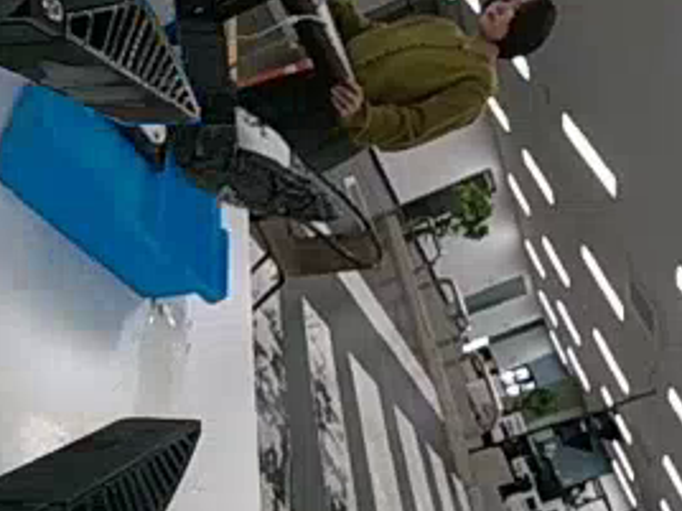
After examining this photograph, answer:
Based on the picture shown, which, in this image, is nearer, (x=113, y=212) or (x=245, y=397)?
(x=113, y=212)

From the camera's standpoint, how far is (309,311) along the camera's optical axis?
3.605 metres

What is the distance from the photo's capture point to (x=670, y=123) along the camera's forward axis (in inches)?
146.54

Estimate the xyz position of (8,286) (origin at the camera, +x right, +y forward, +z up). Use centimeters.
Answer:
(-24.2, 43.1, -2.3)

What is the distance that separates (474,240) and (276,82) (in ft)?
21.124

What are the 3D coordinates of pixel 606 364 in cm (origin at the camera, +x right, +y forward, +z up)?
(373.5, 736.5, -153.7)

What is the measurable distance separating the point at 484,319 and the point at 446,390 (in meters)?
1.371

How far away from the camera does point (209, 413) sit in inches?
23.55

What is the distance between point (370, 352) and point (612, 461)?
6.586 metres

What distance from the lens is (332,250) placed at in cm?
216.5

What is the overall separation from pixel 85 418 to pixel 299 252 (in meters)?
1.749

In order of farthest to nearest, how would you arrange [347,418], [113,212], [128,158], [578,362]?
[578,362]
[347,418]
[128,158]
[113,212]

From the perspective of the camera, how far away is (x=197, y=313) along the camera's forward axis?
65.8cm

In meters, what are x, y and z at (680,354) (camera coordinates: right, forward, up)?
(3.415, 5.188, -0.998)

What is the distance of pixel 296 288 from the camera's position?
3.570 m

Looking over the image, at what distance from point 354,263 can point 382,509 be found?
6.286 feet

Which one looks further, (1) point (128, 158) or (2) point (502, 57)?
(2) point (502, 57)

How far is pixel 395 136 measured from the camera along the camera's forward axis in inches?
64.66

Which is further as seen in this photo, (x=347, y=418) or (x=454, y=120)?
(x=347, y=418)

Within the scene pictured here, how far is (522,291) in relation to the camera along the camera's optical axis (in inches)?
307.62

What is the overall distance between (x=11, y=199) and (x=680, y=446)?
7.386 meters

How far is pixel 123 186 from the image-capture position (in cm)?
63.6

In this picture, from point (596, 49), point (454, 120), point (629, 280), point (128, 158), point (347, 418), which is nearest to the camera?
point (128, 158)
